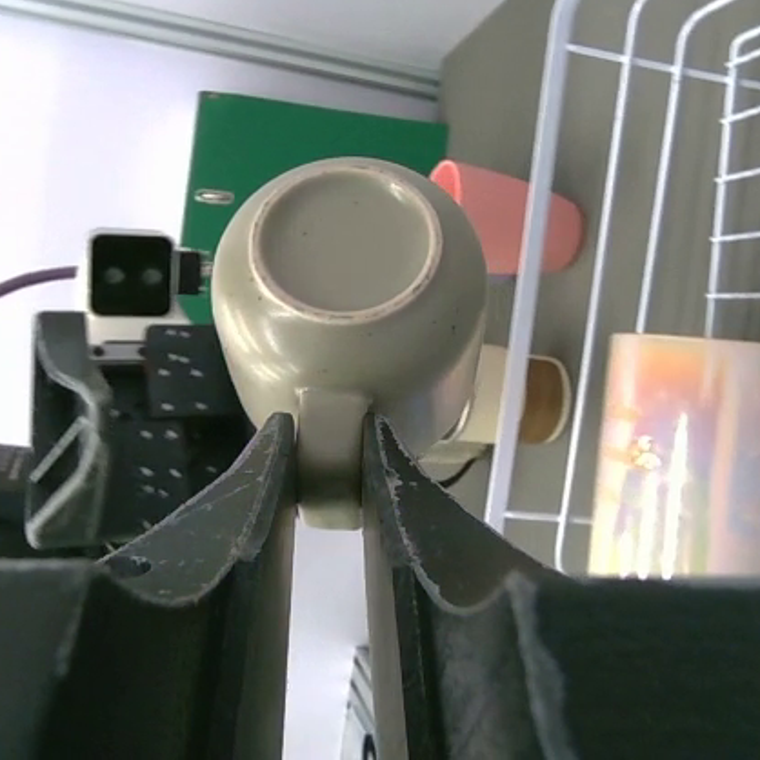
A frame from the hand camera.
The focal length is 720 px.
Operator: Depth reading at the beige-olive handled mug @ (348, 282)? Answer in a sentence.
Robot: In camera coordinates, the beige-olive handled mug @ (348, 282) has a depth of 14.1 cm.
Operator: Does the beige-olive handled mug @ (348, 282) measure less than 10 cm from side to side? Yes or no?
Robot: yes
